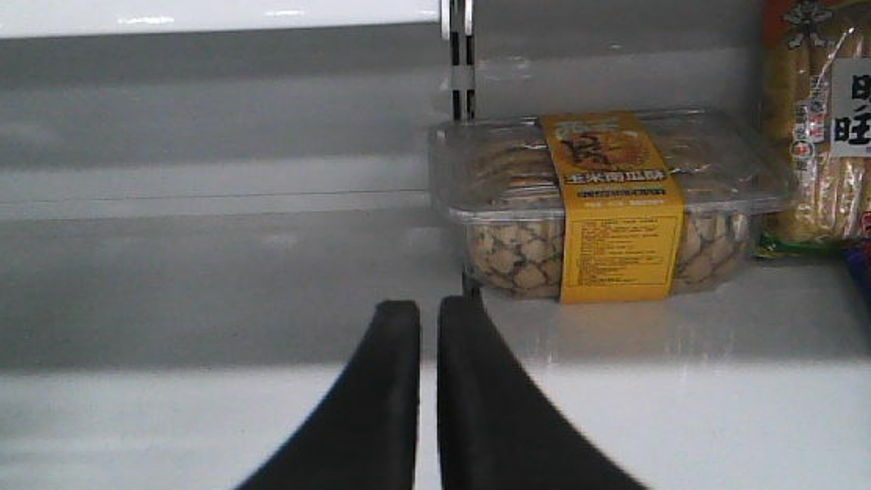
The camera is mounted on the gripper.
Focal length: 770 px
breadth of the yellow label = 2.8 inches
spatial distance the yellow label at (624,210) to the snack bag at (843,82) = 7.9 inches
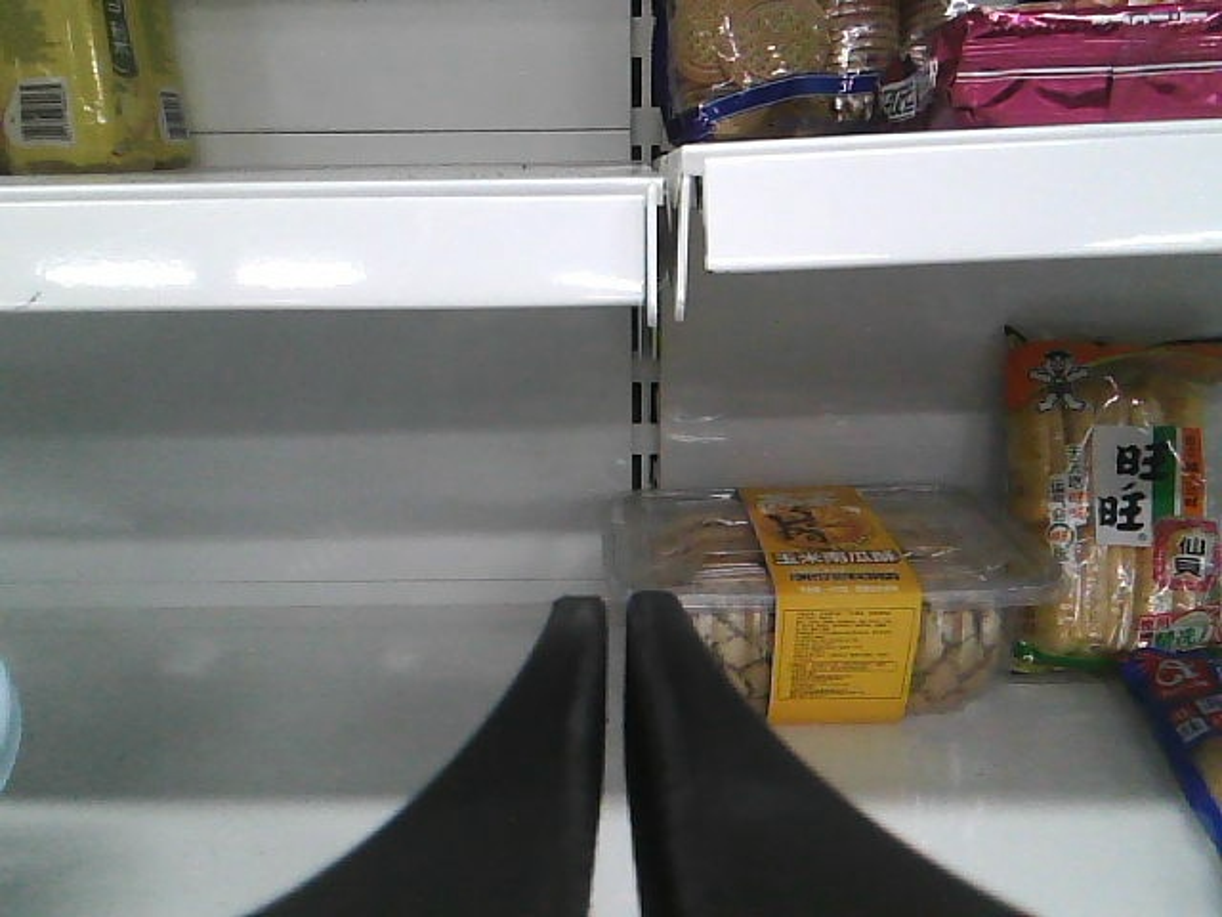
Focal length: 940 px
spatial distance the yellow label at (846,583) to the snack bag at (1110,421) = 8.2 inches
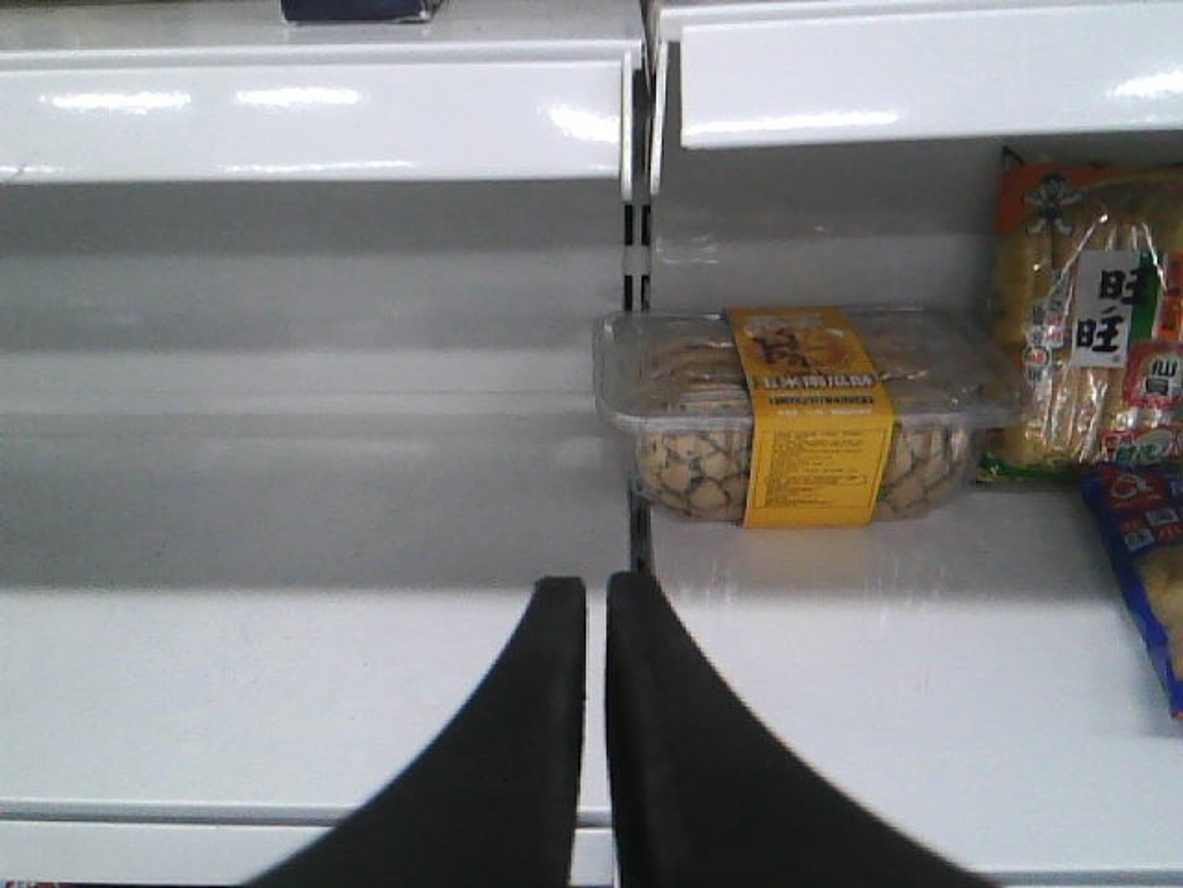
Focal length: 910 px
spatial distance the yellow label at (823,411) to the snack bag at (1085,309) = 7.6 inches
